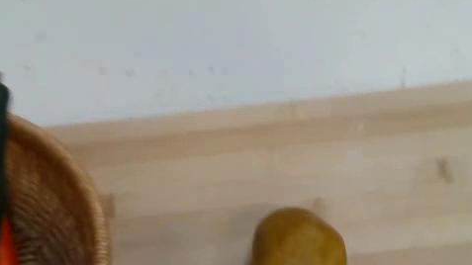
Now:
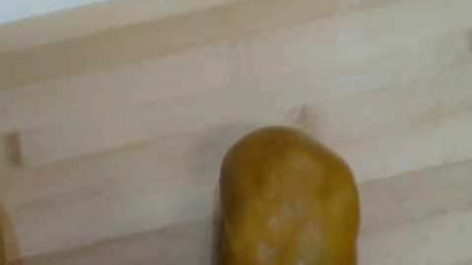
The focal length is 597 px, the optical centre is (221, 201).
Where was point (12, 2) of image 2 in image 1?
[116, 105]
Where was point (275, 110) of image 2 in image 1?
[296, 198]
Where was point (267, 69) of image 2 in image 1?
[293, 170]
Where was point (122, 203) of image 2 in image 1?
[181, 250]
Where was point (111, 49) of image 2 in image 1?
[185, 145]
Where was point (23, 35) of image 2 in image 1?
[124, 129]
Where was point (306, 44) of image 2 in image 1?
[322, 156]
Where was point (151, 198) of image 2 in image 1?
[202, 249]
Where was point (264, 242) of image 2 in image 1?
out of view
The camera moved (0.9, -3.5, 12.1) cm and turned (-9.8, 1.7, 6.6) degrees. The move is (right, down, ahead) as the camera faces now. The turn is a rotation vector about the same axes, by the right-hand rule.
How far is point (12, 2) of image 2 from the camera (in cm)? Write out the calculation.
Match in image 1: (116, 105)
Lens distortion: small
Without the rotation = (116, 105) rotated by (9.8, -1.7, -6.6) degrees = (76, 10)
Disparity in x = 76 - 12 = 64 px
Pixels from centre = 76 - 221 = -145 px
Depth = (focal length * move right - pixels from centre * move ahead) / disparity = (597 * 0.9 - (-145) * 12.1) / 64 = (537.3 - (-1754.5)) / 64 = 2291.8 / 64 = 35.8 cm
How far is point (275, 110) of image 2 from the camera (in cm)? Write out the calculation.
Match in image 1: (296, 198)
Lens distortion: small
Without the rotation = (296, 198) rotated by (9.8, -1.7, -6.6) degrees = (272, 87)
Disparity in y = 87 - 110 = -23 px
Pixels from centre = 87 - 201 = -114 px
Depth = (focal length * move down - pixels from centre * move ahead) / disparity = (597 * (-3.5) - (-114) * 12.1) / (-23) = (-2089.5 - (-1379.4)) / (-23) = -710.1 / (-23) = 30.9 cm
